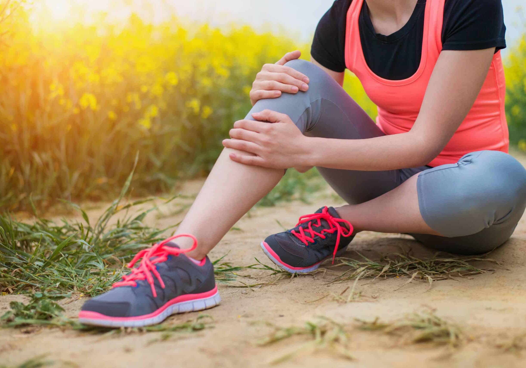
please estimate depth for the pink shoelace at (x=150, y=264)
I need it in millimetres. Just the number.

1209

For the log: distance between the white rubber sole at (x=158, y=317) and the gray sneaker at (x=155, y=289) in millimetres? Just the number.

46

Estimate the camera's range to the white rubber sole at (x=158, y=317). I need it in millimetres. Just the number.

1177

